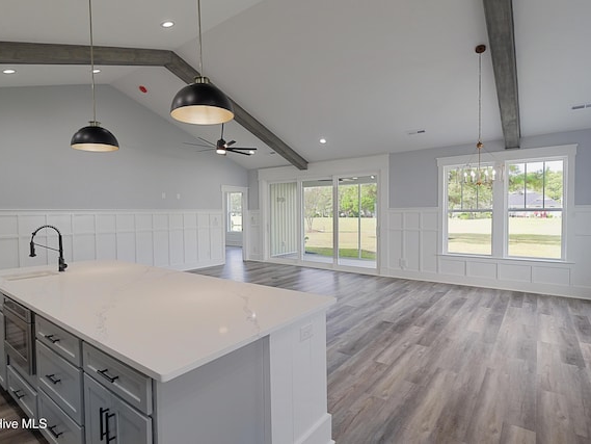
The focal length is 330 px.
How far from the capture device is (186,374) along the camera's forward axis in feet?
4.10

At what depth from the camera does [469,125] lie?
5.74 m

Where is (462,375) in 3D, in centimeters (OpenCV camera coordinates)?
(146, 135, 295)

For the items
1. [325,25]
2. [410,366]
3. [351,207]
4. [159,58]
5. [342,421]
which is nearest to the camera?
[342,421]

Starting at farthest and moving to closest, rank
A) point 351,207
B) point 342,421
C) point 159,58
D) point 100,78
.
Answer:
point 351,207, point 100,78, point 159,58, point 342,421

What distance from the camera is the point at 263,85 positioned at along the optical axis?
558 cm

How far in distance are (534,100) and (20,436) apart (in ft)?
22.1

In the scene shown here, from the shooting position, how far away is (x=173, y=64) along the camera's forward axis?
5122 millimetres

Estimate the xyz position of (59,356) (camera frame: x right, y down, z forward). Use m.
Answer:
(-1.23, 0.70, 1.68)

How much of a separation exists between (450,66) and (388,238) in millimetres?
3771

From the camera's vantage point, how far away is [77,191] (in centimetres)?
608

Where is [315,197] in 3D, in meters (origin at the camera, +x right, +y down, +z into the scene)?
(0.50, -0.64, 8.58)

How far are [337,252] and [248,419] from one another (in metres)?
6.71

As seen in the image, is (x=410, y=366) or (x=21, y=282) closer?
(x=21, y=282)

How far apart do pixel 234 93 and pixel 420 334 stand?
4917 mm

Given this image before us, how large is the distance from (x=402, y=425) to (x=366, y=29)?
13.6 ft

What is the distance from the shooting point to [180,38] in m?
4.57

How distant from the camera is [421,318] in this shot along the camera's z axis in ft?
14.7

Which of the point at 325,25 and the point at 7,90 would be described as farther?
the point at 7,90

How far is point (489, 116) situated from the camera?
17.8 feet

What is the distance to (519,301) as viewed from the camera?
17.5 feet

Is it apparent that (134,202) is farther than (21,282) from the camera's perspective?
Yes

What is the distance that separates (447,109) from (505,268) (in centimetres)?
304
